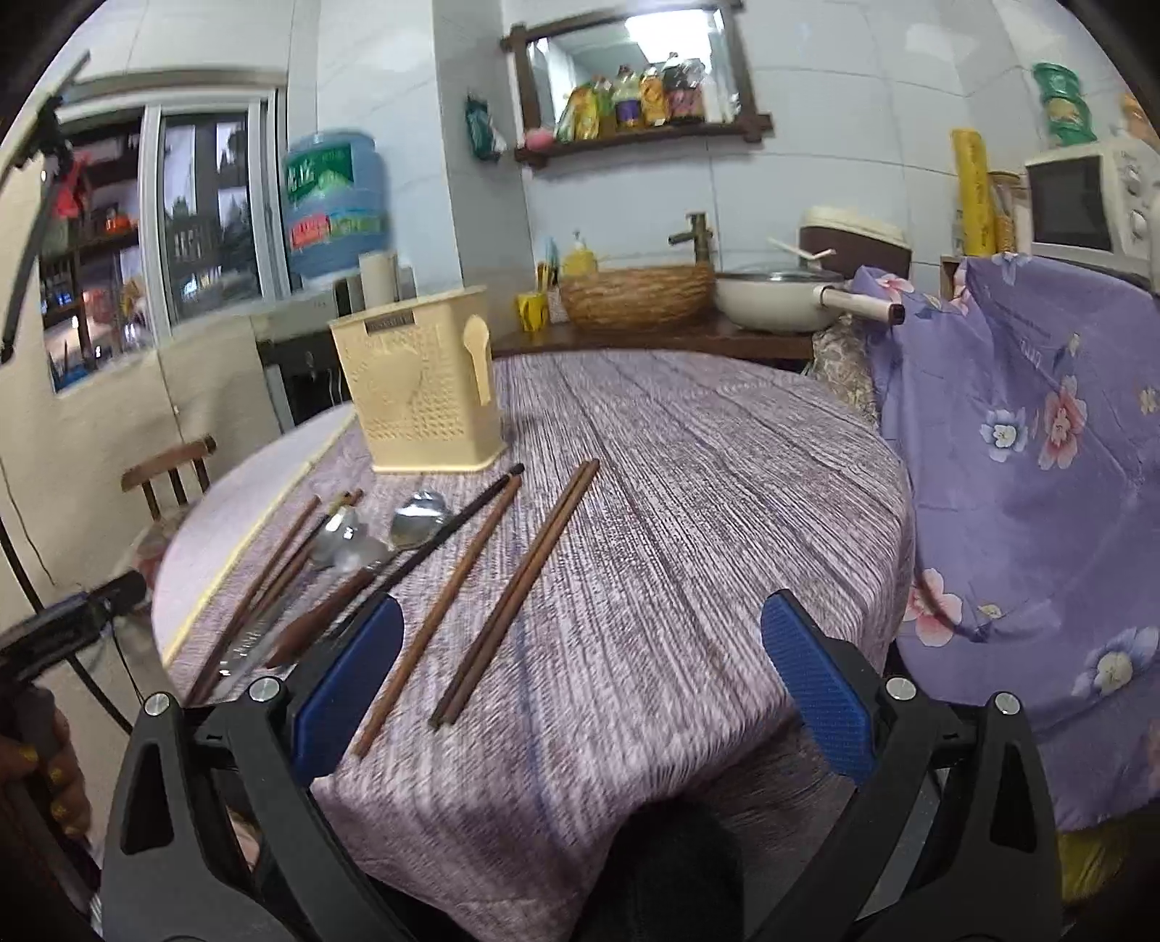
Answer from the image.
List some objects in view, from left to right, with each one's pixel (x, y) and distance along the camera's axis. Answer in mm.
- brown wooden chopstick: [296, 563], 278 mm
- blue water jug: [335, 211], 822 mm
- metal spoon: [344, 530], 297 mm
- brown wooden chopstick: [388, 698], 172 mm
- metal spoon: [417, 521], 287 mm
- cream plastic utensil holder: [418, 372], 354 mm
- yellow mug: [532, 308], 1230 mm
- wicker basket: [654, 296], 879 mm
- white wok: [800, 300], 725 mm

